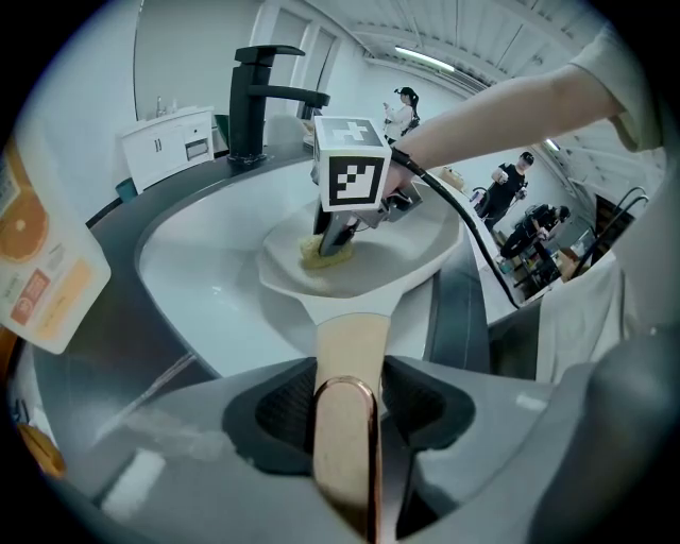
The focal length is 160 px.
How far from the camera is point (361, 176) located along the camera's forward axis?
0.424 ft

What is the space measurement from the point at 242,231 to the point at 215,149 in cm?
279.7

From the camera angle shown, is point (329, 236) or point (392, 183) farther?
point (329, 236)

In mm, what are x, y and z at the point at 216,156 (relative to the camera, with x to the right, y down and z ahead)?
(-1903, -1782, 1676)

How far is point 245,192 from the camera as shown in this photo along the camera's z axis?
20.7 cm

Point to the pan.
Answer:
(415, 250)

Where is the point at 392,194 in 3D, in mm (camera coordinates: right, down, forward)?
(64, -106, 191)

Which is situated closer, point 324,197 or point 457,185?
point 324,197

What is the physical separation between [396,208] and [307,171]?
0.219 m

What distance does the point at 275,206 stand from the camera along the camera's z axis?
25.9 cm

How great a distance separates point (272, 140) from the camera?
0.745 metres

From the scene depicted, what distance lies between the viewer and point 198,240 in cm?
15.8

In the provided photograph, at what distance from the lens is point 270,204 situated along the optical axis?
0.819 feet

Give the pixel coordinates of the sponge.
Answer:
(312, 258)

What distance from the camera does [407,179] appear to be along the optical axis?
0.584ft

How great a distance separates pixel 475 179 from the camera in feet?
9.360

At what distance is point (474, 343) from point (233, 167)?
406 millimetres

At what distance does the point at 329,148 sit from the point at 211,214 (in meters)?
0.178

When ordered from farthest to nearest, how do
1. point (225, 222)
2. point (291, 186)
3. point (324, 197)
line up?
point (291, 186)
point (225, 222)
point (324, 197)
